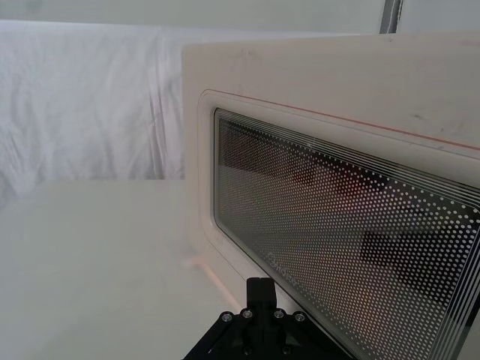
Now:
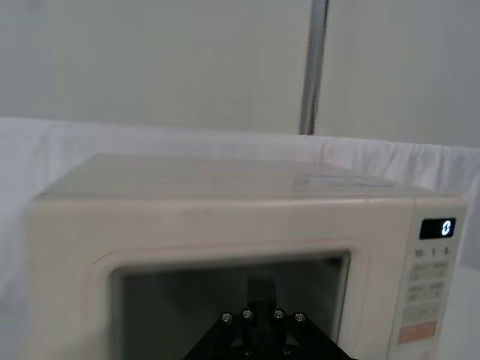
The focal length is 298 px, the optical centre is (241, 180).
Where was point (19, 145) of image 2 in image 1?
[136, 49]
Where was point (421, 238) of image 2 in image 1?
out of view
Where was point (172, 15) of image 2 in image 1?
out of view
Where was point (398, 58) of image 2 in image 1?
out of view
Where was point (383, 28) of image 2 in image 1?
out of view
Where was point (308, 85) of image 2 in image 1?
out of view
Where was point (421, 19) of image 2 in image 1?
out of view
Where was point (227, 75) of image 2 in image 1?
out of view
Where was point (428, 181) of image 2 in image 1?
out of view
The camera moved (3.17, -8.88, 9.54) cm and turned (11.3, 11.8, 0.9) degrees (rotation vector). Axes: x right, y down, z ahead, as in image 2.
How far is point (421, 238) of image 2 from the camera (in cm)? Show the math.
Same point in image 1: out of view, so can't triangulate
Depth by eye ~ 32.2 cm
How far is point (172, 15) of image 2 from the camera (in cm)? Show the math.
Same point in image 1: out of view, so can't triangulate
Depth by eye ~ 70.2 cm
